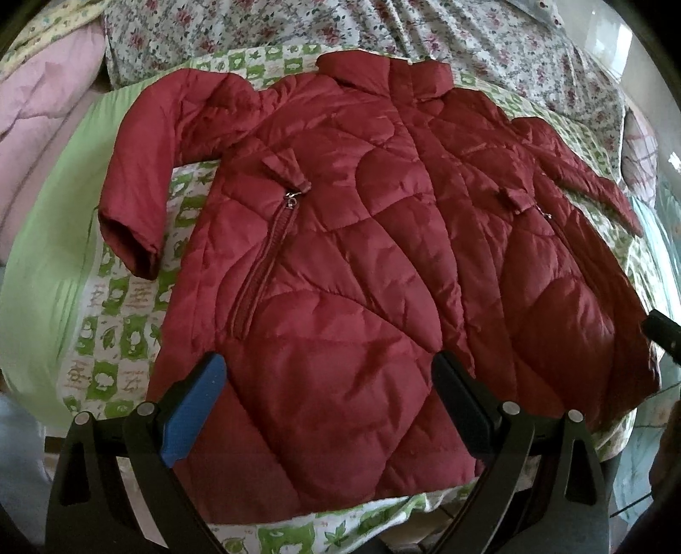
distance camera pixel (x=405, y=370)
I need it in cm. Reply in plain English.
Pixel (x=405, y=370) appears at a camera distance of 15.1 cm.

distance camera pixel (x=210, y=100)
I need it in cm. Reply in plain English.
Pixel (x=210, y=100) appears at a camera distance of 26.7 cm.

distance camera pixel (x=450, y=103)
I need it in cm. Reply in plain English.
Pixel (x=450, y=103) appears at a camera distance of 33.1 cm.

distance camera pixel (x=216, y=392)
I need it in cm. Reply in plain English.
Pixel (x=216, y=392) appears at a camera distance of 9.5 cm.

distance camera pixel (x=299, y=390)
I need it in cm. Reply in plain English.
Pixel (x=299, y=390) appears at a camera distance of 12.9 cm.

